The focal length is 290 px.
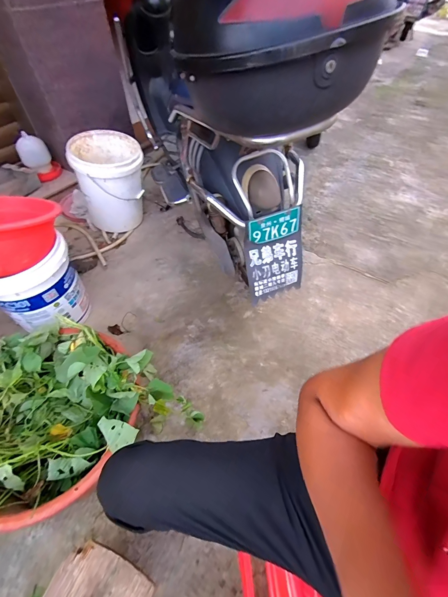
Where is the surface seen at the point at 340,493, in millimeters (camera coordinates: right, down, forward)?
(91, 153, 223)

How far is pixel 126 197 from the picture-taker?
1.37 meters

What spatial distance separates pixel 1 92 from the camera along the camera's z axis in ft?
4.50

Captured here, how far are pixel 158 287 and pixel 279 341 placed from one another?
0.60 meters

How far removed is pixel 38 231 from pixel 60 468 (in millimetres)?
648

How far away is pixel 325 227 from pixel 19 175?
5.730 ft

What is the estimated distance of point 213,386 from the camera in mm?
1042

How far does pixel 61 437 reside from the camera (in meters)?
0.82

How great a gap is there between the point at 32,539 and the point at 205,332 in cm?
79.0

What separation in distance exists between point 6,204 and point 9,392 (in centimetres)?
60.8

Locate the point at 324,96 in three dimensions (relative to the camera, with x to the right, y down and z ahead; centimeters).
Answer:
(16.0, -32.3, 45.4)

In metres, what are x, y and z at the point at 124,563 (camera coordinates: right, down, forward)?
(-0.177, 0.471, 0.507)

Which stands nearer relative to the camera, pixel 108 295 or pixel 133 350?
pixel 133 350

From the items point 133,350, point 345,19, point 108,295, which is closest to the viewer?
point 345,19

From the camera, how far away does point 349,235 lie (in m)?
1.59

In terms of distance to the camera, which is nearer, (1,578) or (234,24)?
(234,24)

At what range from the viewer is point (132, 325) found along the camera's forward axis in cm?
119.4

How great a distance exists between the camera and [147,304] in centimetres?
125.3

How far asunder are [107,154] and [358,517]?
167.7 cm

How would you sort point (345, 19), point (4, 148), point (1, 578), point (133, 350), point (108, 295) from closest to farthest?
point (345, 19), point (1, 578), point (133, 350), point (108, 295), point (4, 148)

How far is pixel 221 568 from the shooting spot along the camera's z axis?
0.72 metres

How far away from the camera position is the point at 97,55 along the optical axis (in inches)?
55.87

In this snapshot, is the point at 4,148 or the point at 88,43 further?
the point at 4,148
